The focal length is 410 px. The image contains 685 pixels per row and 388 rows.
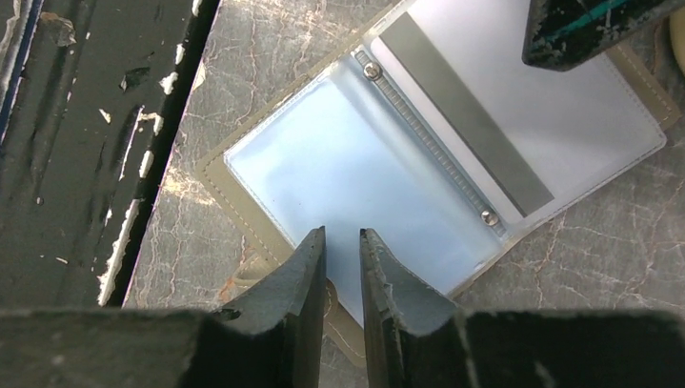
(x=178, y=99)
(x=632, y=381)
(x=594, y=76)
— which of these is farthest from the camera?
(x=178, y=99)

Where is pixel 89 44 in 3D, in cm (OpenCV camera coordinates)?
(-10.1, -6.0, 16.3)

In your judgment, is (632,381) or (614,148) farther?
(614,148)

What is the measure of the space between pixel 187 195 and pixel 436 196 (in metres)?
0.10

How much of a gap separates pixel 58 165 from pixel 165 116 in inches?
1.89

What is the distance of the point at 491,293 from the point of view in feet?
0.55

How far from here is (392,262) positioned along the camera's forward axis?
0.11 m

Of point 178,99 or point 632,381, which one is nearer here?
point 632,381

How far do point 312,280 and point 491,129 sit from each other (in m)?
0.09

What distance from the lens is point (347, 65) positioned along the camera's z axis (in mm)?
155

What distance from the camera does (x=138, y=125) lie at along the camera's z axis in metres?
0.17

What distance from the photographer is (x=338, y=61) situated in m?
0.16

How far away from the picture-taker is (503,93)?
0.477 feet

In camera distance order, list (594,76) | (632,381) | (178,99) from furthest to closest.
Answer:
(178,99) > (594,76) > (632,381)

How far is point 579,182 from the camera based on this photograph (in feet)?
0.48

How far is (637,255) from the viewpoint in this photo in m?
0.16

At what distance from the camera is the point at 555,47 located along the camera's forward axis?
99mm

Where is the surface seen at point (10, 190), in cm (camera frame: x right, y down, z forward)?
(-13.5, -0.2, 16.7)

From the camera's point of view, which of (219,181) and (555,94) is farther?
(219,181)

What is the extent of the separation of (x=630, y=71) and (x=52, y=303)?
0.822 feet

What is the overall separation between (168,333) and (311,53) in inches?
5.72

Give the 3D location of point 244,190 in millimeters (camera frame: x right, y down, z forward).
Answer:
(-39, -2, 166)

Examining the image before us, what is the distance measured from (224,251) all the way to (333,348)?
0.197 ft
